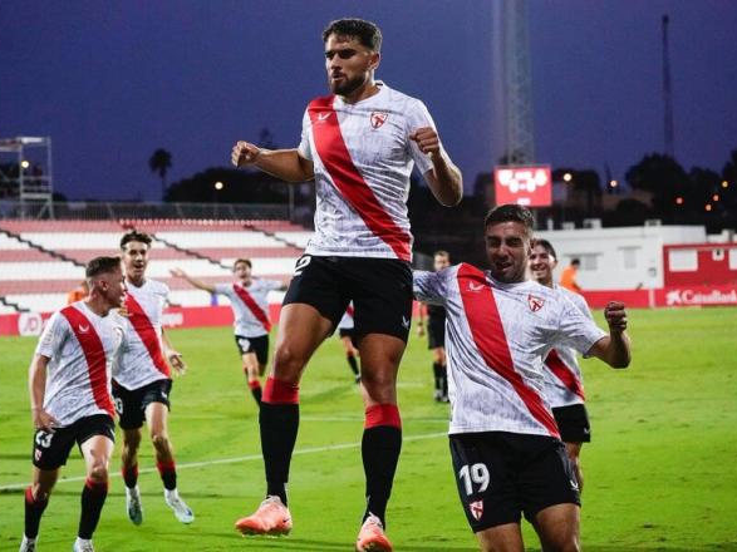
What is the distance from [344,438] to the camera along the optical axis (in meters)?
17.3

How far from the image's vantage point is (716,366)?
1053 inches

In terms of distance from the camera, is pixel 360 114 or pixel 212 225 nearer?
pixel 360 114

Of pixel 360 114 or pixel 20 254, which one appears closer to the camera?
pixel 360 114

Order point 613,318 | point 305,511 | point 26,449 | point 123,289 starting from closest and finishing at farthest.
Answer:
point 613,318
point 123,289
point 305,511
point 26,449

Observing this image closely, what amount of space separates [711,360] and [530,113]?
3229cm

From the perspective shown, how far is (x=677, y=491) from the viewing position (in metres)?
12.3

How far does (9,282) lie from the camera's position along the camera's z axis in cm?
5498

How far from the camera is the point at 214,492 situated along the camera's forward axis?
1305cm

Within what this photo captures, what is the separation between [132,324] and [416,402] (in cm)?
1005

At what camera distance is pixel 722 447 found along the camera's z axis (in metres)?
15.1

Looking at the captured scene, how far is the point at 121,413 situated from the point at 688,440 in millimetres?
7223

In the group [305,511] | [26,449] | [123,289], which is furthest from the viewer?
[26,449]

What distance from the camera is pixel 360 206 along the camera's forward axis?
661cm

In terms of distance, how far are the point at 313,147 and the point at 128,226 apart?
55099 mm

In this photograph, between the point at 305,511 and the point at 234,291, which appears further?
the point at 234,291

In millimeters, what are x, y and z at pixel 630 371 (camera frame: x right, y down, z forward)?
(5222, 1912, 26459)

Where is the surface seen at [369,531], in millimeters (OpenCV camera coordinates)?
(6, 1198, 6219)

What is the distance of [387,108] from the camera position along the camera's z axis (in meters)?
6.65

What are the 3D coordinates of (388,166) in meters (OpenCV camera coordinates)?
(0.10, -0.55, 6.61)

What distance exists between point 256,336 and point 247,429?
291cm

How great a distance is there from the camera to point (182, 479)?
1403cm

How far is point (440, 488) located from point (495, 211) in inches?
253
